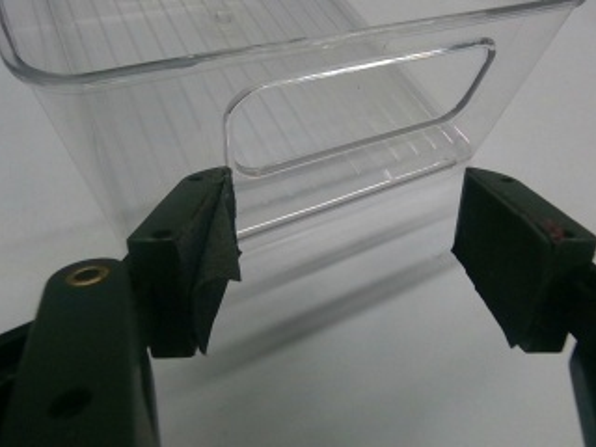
The spot at pixel (449,425) or the spot at pixel (300,162), which one's closer? The spot at pixel (449,425)
The spot at pixel (252,116) or the spot at pixel (455,339), which one's closer? The spot at pixel (455,339)
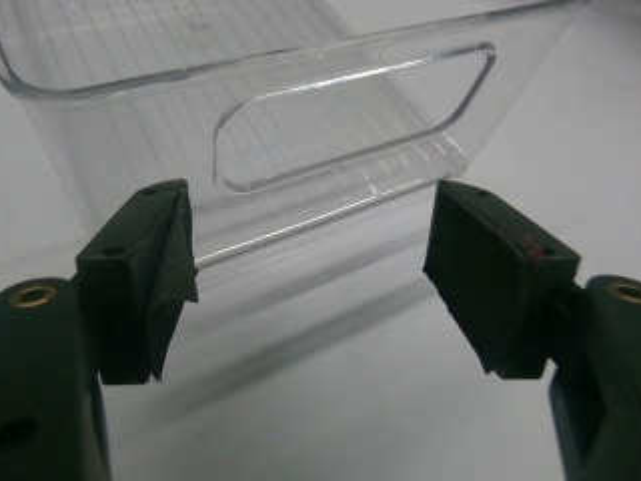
The spot at pixel (475,321) or the spot at pixel (225,303), which one's closer? The spot at pixel (475,321)
The spot at pixel (311,299) or the spot at pixel (25,89), which one's closer? The spot at pixel (25,89)
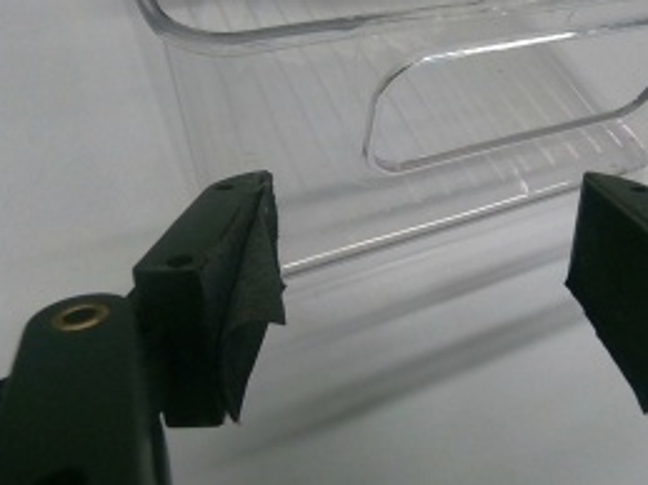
The spot at pixel (406,121) or the spot at pixel (421,481), which one's closer? The spot at pixel (421,481)
